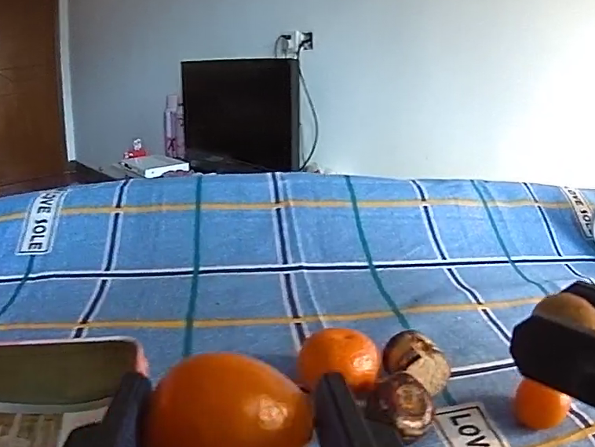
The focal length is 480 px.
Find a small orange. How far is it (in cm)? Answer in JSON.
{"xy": [226, 422], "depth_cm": 9.9}
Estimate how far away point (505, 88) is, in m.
1.133
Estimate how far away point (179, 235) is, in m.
0.443
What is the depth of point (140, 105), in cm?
302.4
